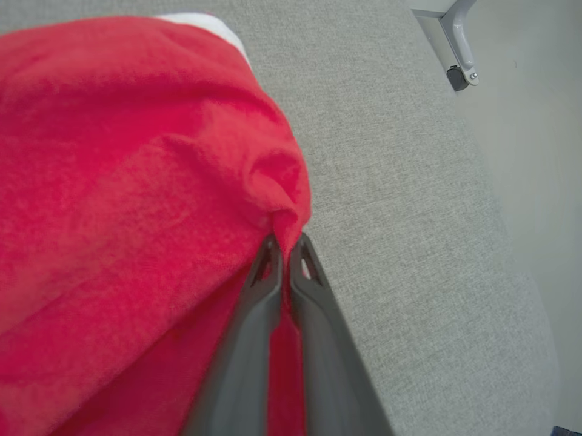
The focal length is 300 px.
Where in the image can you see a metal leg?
(459,49)

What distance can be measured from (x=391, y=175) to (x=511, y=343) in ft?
0.49

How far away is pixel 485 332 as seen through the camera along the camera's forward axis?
0.21 metres

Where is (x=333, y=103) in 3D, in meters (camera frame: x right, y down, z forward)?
(0.029, -0.078, 0.205)

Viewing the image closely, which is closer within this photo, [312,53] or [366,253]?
[366,253]

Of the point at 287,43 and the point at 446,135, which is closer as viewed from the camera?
the point at 287,43

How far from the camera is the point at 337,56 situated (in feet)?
0.71

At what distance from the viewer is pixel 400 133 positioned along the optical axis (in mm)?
219

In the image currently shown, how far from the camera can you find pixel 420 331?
18.9 centimetres

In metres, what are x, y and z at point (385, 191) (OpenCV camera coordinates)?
(0.063, -0.017, 0.204)

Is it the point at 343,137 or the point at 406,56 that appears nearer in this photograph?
the point at 343,137

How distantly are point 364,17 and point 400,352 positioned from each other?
0.25m

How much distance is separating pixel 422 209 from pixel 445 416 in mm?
131

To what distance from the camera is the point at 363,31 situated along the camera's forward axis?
0.771ft

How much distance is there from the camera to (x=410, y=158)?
0.22 meters

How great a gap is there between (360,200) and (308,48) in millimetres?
113

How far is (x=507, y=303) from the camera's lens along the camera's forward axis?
0.23 m

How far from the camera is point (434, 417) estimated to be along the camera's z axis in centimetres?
18.2
